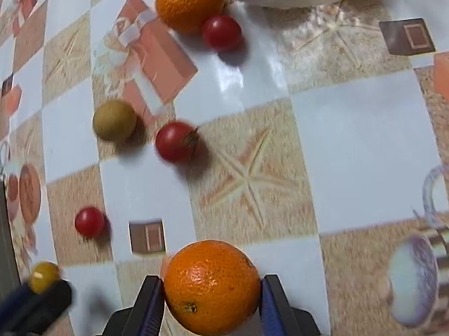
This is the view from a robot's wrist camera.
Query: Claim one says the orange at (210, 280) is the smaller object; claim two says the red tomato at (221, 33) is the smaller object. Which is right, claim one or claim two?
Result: claim two
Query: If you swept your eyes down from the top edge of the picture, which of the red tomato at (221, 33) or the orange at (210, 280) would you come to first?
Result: the red tomato
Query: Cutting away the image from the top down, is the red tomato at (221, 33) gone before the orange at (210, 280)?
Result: yes
